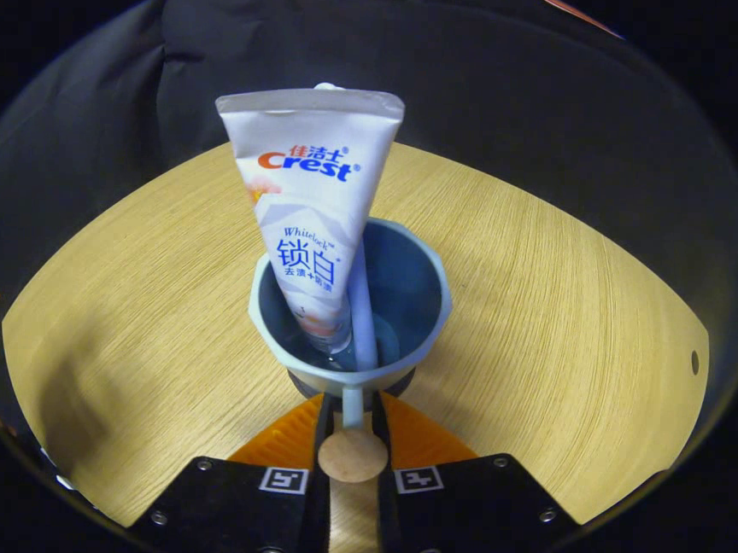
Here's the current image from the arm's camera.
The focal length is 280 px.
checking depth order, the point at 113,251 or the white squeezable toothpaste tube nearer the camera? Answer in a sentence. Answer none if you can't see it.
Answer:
In this photo, of the point at 113,251 and the white squeezable toothpaste tube, the one closer to the camera is the white squeezable toothpaste tube.
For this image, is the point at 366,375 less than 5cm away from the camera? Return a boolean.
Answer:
False
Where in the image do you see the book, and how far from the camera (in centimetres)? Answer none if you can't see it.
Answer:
none
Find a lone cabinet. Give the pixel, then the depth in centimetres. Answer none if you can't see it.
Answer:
none
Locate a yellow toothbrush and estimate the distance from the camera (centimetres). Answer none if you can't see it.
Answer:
none
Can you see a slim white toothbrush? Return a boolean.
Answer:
True
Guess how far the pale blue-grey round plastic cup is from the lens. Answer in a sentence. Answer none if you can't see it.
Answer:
From where the picture was taken, the pale blue-grey round plastic cup is about 14cm away.
